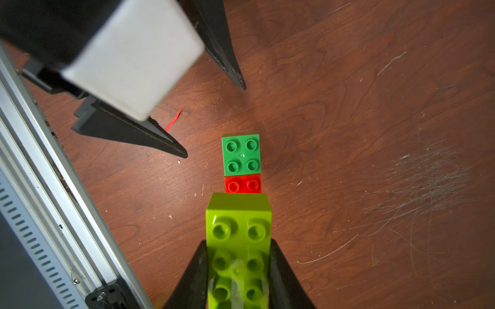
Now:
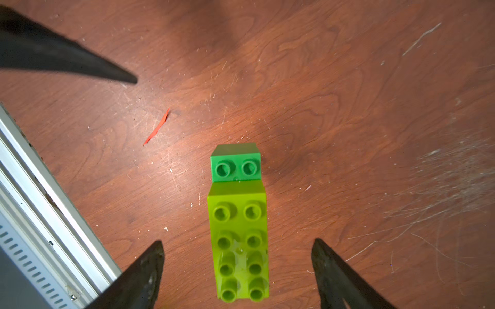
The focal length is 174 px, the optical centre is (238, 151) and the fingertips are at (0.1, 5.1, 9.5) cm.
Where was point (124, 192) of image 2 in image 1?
[135, 181]
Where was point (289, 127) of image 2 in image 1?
[284, 129]
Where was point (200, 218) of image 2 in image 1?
[201, 207]
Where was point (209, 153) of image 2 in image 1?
[214, 148]
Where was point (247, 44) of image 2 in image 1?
[250, 58]
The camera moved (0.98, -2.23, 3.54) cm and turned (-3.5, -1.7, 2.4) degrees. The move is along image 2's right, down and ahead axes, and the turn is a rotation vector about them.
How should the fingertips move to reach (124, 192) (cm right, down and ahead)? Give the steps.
In image 1: (135, 181)
Lens distortion: small
With the camera's turn undone = (135, 181) rotated by (3.5, 1.7, -2.4) degrees = (144, 174)
Shift in x = 144 - 124 = 20 px
Pixels from centre = 144 - 238 = -94 px
Depth = (focal length · move right - pixels from centre · move ahead) / shift = (174 · 0.98 - (-94) · 3.54) / 20 = (170.52 - (-332.76)) / 20 = 503.28 / 20 = 25.2 cm
Right of the camera ≈ -16.5 cm
Down from the camera ≈ 5.7 cm
From the fingertips = (right, down, depth) - fingertips = (-16.5, 5.7, 25.2) - (0.1, 5.1, 9.5) = (-16.6, 0.6, 15.7) cm
Between the fingers? no
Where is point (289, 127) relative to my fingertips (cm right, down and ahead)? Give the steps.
In image 1: (284, 129)
Lens distortion: small
With the camera's turn undone = (284, 129) rotated by (3.5, 1.7, -2.4) degrees = (289, 116)
Shift in y = 116 - 127 = -11 px
Pixels from centre = 116 - 151 = -35 px
Depth = (focal length · move down - pixels from centre · move ahead) / shift = (174 · (-2.23) - (-35) · 3.54) / (-11) = (-388.02 - (-123.9)) / (-11) = -264.12 / (-11) = 24.0 cm
Right of the camera ≈ 7.0 cm
Down from the camera ≈ -3.1 cm
From the fingertips = (right, down, depth) - fingertips = (7.0, -3.1, 24.0) - (0.1, 5.1, 9.5) = (6.9, -8.2, 14.5) cm
Between the fingers? no
